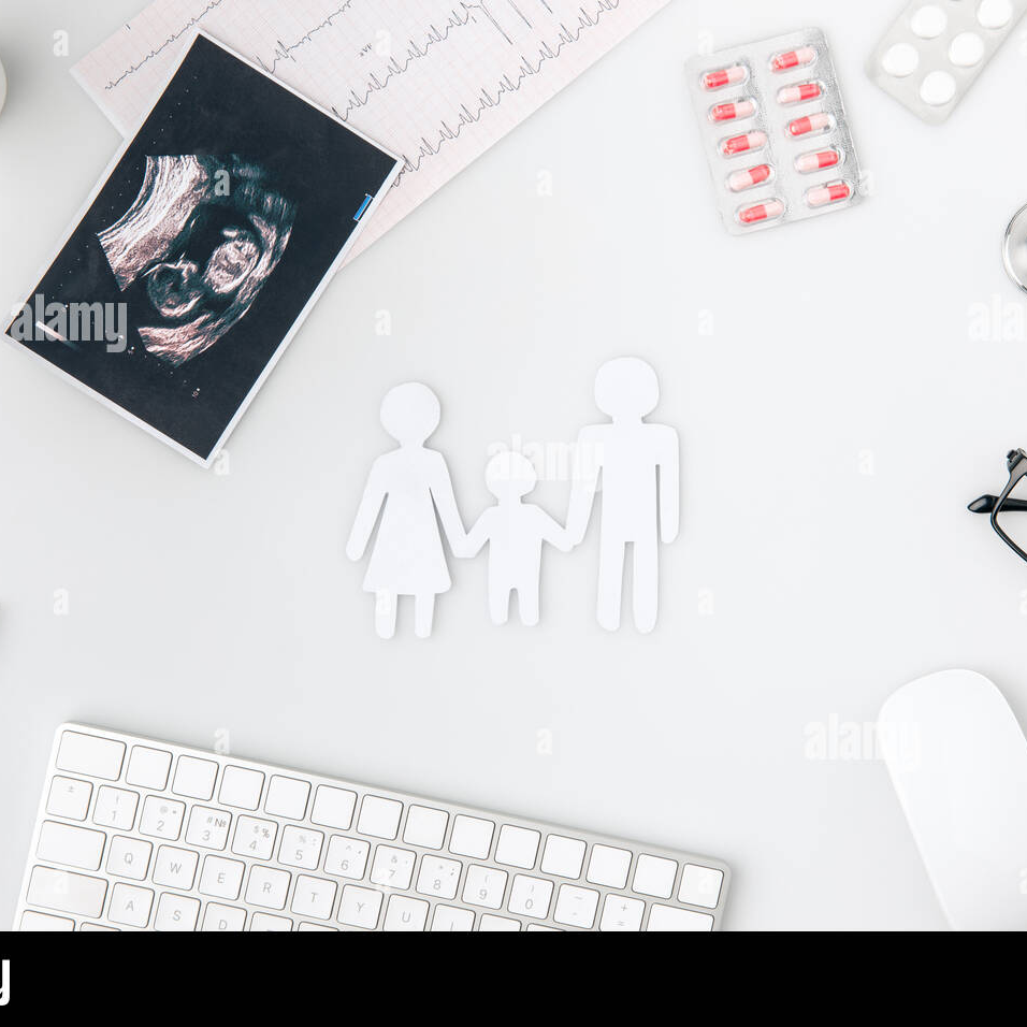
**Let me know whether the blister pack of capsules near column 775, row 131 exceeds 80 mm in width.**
no

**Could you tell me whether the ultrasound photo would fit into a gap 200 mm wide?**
yes

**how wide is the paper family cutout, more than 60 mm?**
yes

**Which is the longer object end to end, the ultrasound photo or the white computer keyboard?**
the white computer keyboard

